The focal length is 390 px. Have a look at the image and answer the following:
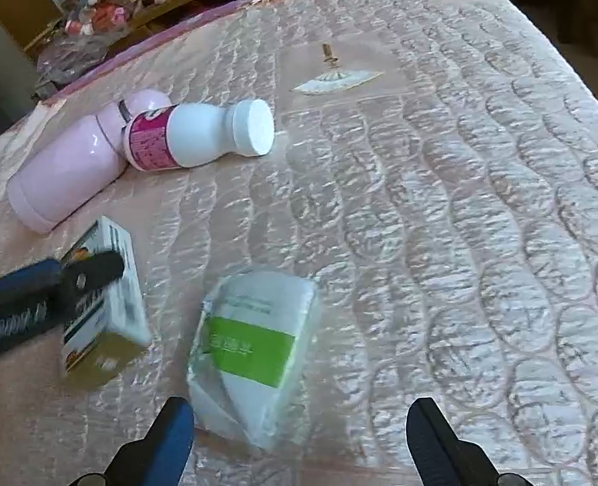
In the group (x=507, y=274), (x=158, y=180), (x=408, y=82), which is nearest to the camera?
(x=507, y=274)

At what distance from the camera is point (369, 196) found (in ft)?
0.70

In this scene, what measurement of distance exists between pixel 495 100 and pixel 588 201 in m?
0.10

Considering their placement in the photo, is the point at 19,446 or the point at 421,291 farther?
the point at 19,446

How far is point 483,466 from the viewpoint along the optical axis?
7.3 cm

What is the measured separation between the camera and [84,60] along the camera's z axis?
4.151 ft

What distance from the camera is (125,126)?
29.7 cm

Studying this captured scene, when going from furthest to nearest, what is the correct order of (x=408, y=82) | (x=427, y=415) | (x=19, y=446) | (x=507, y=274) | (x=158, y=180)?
(x=158, y=180), (x=408, y=82), (x=19, y=446), (x=507, y=274), (x=427, y=415)

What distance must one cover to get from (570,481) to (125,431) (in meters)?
0.21

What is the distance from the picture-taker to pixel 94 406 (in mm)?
192

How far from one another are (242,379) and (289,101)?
22.9 cm

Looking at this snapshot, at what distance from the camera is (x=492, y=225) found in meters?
0.18

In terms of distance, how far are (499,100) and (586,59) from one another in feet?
3.71

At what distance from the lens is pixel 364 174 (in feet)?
0.74

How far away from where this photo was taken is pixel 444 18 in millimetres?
329

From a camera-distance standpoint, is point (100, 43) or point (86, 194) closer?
point (86, 194)

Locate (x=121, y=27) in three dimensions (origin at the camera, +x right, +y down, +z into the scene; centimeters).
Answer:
(-62.9, -81.8, 118.8)

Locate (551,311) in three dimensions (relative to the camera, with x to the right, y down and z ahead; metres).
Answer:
(0.108, 0.025, 0.142)

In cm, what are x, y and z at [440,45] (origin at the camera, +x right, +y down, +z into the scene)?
(12.0, -17.5, 29.6)

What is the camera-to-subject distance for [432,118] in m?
0.24

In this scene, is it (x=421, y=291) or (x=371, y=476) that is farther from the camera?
(x=421, y=291)

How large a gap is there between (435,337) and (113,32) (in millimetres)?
1529

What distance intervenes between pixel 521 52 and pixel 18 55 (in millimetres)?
2250
